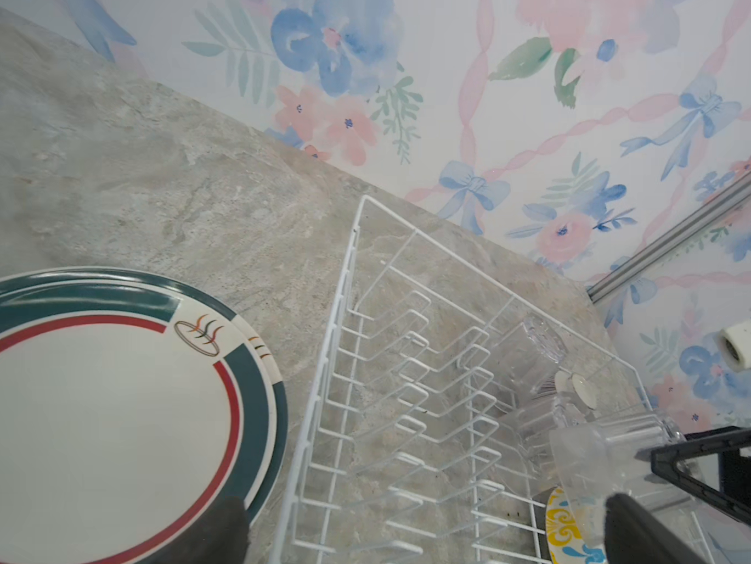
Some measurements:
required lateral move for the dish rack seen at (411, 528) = left
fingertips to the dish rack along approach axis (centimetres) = 14
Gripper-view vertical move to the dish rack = down
